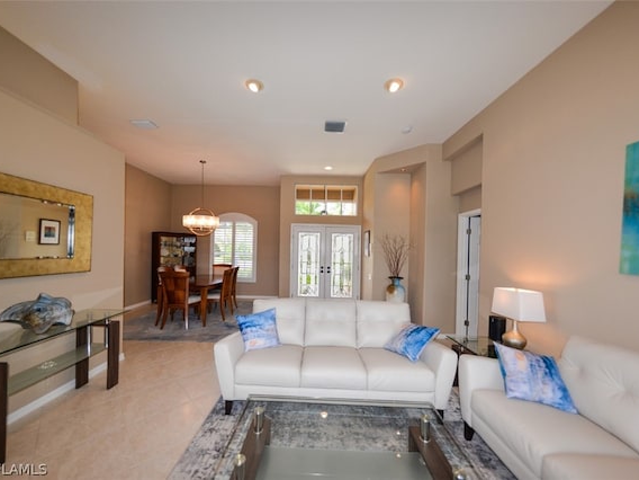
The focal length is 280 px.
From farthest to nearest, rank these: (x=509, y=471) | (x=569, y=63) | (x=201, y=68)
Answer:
(x=201, y=68), (x=569, y=63), (x=509, y=471)

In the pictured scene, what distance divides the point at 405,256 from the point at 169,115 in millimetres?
4351

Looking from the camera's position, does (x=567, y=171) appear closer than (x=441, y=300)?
Yes

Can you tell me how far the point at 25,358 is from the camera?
94.9 inches

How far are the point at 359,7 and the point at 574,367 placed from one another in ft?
9.26

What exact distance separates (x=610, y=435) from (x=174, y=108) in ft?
15.6

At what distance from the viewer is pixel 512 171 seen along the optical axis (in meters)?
2.81

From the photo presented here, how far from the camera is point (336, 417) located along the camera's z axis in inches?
75.6

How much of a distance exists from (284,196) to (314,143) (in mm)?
2320

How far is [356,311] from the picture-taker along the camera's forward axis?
2.96 meters

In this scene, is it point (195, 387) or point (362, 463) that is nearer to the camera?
point (362, 463)

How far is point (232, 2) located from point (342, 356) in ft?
9.47

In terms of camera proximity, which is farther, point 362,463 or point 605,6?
point 605,6

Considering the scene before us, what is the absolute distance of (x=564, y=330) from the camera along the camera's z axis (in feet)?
7.13

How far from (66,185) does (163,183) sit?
17.1 feet

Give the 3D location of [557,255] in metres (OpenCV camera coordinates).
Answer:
(1.97, 0.13, 2.24)

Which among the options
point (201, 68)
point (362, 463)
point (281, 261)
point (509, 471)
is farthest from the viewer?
point (281, 261)

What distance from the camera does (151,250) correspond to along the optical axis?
23.2 feet

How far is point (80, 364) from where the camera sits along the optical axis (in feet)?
9.37

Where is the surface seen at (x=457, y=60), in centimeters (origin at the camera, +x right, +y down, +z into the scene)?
(124, -160, 245)

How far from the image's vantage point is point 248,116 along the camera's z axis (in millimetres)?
3665

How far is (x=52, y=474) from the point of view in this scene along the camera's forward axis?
1786 mm

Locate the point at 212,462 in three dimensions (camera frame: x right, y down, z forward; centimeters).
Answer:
(-70, 147, 187)
